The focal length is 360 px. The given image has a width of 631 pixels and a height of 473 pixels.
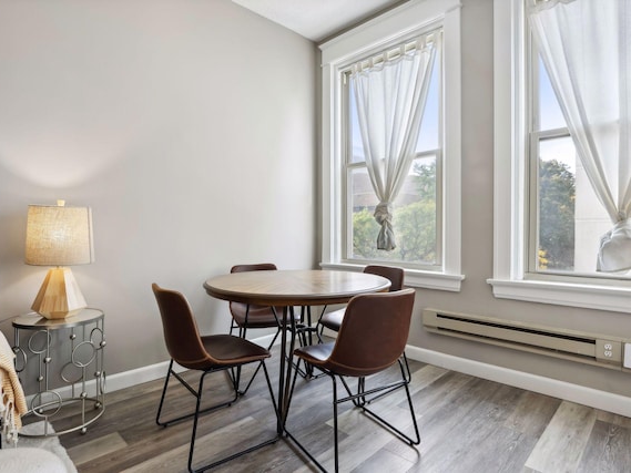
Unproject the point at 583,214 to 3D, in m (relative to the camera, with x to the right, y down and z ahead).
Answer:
(1.75, -0.15, 2.43)

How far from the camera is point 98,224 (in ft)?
7.79

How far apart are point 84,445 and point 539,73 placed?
3616mm

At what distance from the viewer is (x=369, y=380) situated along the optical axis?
8.73ft

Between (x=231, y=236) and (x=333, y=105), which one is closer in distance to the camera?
(x=231, y=236)

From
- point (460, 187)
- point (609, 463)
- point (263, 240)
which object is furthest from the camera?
point (263, 240)

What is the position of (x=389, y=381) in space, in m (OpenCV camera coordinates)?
(0.54, 1.05, 2.64)

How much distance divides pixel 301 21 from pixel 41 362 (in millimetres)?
3507

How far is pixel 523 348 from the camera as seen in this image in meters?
2.54

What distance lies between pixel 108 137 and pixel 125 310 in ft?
3.94

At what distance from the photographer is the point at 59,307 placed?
1921mm

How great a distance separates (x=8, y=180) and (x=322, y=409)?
2.31m

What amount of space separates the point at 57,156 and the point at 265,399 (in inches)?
80.1

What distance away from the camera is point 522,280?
8.59 ft

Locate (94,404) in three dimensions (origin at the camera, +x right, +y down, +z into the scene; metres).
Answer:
(-1.38, 1.06, 2.22)

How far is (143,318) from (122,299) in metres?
0.21

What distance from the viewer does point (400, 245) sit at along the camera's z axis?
340 centimetres

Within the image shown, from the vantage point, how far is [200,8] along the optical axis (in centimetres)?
288

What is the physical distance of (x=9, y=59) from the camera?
2025 mm

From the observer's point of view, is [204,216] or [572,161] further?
[204,216]

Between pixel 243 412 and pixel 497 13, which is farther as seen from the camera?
pixel 497 13

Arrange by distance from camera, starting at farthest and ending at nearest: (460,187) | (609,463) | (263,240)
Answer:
1. (263,240)
2. (460,187)
3. (609,463)

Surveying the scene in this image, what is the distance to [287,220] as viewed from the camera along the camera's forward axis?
365 centimetres
